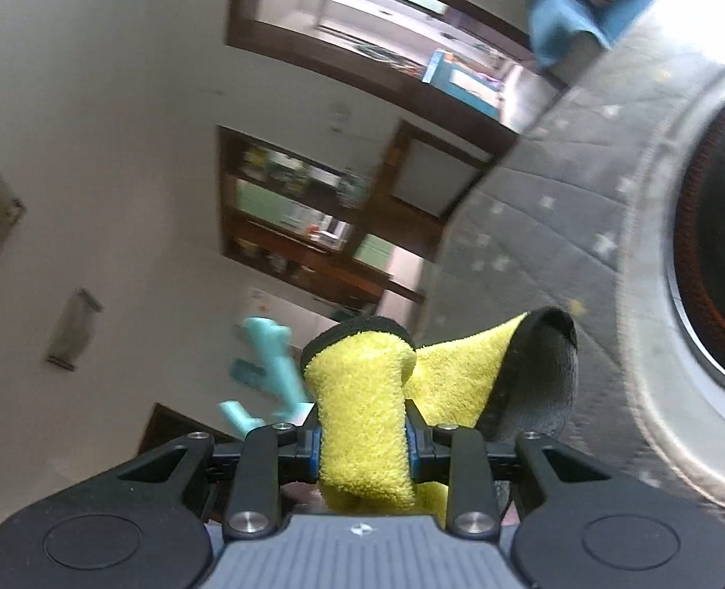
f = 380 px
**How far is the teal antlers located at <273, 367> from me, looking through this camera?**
Maybe 0.21 metres.

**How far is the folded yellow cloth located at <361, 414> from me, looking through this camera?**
Maybe 0.10 metres.

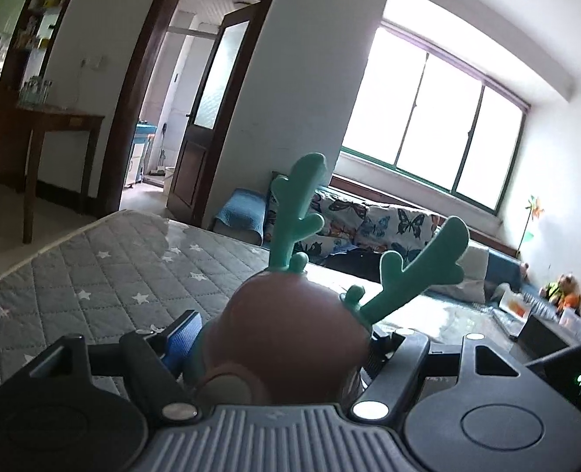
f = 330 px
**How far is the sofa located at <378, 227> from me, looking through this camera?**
Maybe 2.10 metres.

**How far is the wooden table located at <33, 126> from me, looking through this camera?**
Maybe 1.25 metres.

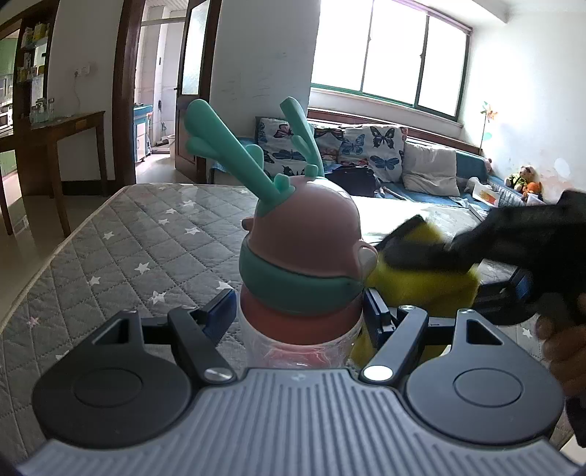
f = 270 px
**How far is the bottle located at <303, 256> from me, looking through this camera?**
Maybe 0.10 metres.

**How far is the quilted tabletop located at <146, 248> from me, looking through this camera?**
Maybe 0.36 metres.

